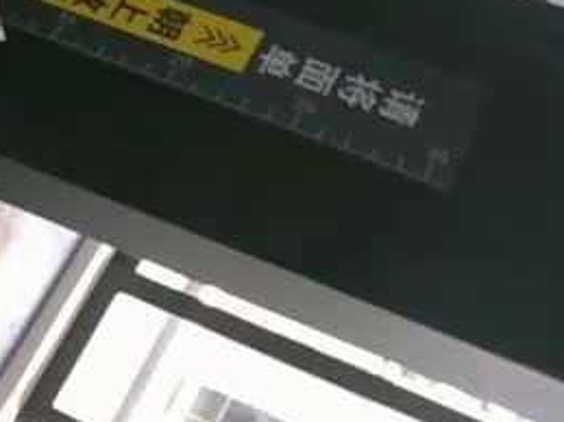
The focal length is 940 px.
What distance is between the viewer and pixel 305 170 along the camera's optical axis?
0.312m

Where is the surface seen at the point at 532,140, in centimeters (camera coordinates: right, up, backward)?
(7.9, 2.2, -32.1)

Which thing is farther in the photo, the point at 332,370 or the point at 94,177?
the point at 332,370

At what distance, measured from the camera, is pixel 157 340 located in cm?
264.3

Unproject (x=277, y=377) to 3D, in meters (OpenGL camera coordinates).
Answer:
(-0.018, -0.465, -2.609)

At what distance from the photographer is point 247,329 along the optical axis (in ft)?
8.768

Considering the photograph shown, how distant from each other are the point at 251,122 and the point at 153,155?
35 mm

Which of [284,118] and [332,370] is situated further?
[332,370]

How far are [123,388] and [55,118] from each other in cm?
233.6

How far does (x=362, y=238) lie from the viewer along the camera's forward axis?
0.304 metres

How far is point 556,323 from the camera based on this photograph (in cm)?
29.4

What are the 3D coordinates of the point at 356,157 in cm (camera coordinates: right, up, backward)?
(2.3, 1.7, -31.5)

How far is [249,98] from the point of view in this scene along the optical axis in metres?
0.325

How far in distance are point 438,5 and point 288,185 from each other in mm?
92

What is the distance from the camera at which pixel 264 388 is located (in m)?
2.592

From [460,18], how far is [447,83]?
1.16 inches

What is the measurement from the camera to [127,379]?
2.575m

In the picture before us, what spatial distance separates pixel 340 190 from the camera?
1.018ft

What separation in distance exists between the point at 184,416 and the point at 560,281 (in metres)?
2.330

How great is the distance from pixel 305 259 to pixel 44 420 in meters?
2.366

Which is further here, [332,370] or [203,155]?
[332,370]
